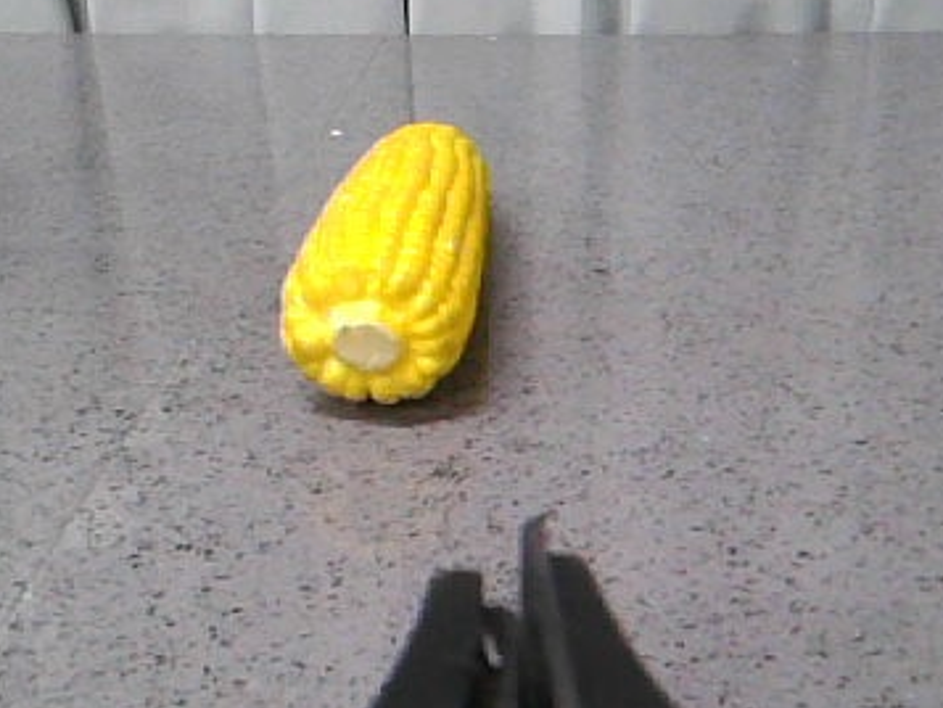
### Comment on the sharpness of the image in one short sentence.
The image is a little soft and grainy, and the gripper tips in the foreground are blurry.

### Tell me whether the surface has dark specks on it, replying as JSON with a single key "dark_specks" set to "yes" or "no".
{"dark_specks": "yes"}

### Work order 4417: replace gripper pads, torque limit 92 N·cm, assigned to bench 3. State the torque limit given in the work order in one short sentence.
The torque limit is 92 N·cm.

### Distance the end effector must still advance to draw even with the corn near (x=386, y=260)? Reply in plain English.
21.4 cm from the fingertips.

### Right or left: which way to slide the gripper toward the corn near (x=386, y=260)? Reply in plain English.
Should be left.

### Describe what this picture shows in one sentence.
A yellow ear of corn lies on a speckled grey surface, with the dark tips of a gripper at the bottom of the view and a pale, folded-looking backdrop at the top.

